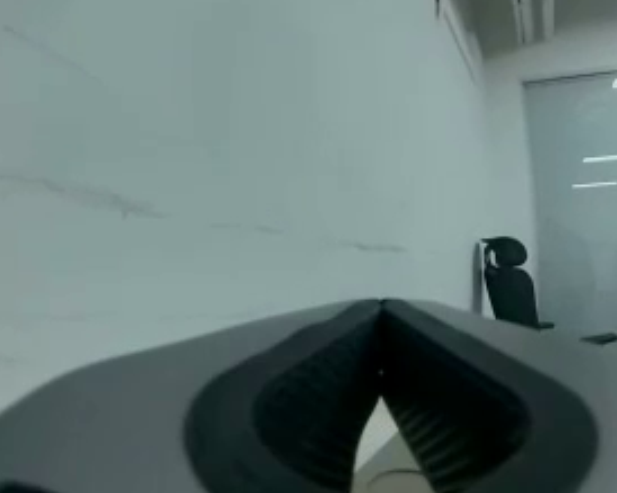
| distance camera to the surface at column 577, row 230 | 1.7 metres |
| the surface at column 604, row 68 vs the surface at column 136, row 296 closest | the surface at column 136, row 296 |
| measured depth of the surface at column 280, row 120 | 0.4 metres |
| the surface at column 75, row 160 or the surface at column 467, row 41 nearer camera | the surface at column 75, row 160 |
